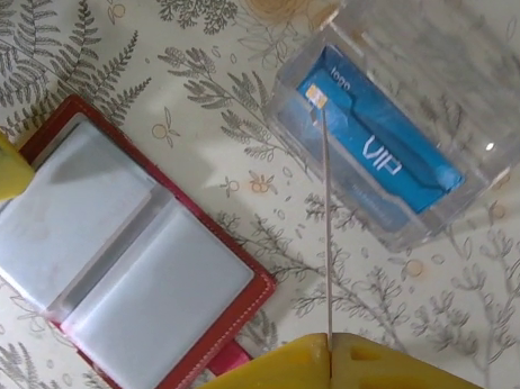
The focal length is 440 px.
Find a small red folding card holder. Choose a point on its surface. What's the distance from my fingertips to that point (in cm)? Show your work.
Where the fingertips would meet: at (329, 355), depth ≈ 9.3 cm
Small red folding card holder: at (116, 256), depth ≈ 23.7 cm
Forward = object depth − fingertip depth = 23.7 − 9.3 = 14.4 cm
Right of the fingertips ≈ -11.4 cm
Down from the fingertips ≈ 0.1 cm
Total distance = √(forward² + right² + down²) = √(14.4² + (-11.4)² + 0.1²) = 18.4 cm
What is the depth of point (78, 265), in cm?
23.7
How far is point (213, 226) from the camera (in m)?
0.241
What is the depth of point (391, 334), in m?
0.240
